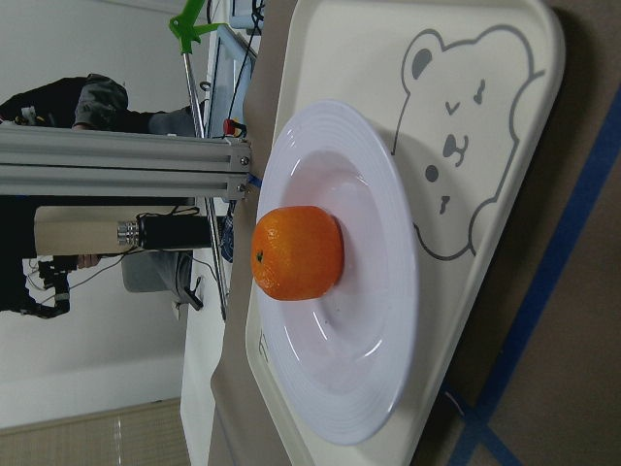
the depth at the point at (224, 112)? Use centimeters. Tell me briefly.
=> Estimated at 89.6 cm.
Give me the direct distance from the point at (306, 277) to the point at (506, 216). Use centimeters. Tell me briefly.
=> I'd say 14.8 cm.
Which is the more distant of the point at (306, 277) and the point at (506, 216)? Tell me briefly.
=> The point at (306, 277).
Work out how far the point at (224, 112) is from the point at (361, 204). Use centimeters. Tell me briefly.
=> Looks like 66.9 cm.
camera to the point at (361, 204) longer than camera to the point at (286, 329)? Yes or no?
=> no
Give the depth of the point at (346, 369) relative to the camera. Use centimeters. Tell me briefly.
=> Approximately 29.7 cm.
Now find how far the point at (344, 257) is from the point at (286, 329). Use centimeters. Tell me briefly.
=> Looks like 8.2 cm.
